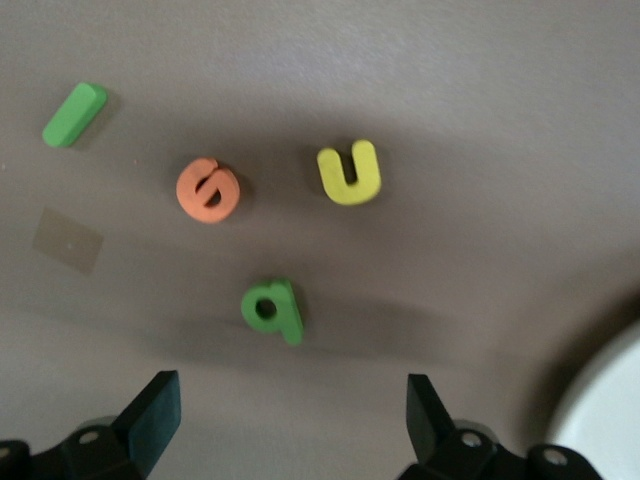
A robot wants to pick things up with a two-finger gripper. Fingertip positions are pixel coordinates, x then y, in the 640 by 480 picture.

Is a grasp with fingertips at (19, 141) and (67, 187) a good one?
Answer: No

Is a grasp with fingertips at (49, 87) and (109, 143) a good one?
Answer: Yes

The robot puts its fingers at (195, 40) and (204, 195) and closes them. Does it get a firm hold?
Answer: No

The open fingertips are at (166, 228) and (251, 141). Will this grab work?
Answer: Yes

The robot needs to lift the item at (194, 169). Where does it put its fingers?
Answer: [[177, 140], [241, 236]]

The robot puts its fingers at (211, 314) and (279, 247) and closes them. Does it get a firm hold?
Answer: No

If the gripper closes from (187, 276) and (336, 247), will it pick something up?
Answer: No

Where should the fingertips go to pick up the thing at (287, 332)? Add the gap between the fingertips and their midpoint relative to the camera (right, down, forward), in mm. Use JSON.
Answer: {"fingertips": [[243, 339], [309, 272]], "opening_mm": 49, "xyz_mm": [-23, 31, 185]}

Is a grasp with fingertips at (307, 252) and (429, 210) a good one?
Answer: No

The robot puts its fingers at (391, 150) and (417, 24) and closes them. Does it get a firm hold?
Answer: No

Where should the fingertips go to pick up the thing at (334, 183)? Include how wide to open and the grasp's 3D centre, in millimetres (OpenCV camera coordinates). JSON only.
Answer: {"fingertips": [[296, 179], [404, 162]], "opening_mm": 46, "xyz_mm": [12, -30, 163]}

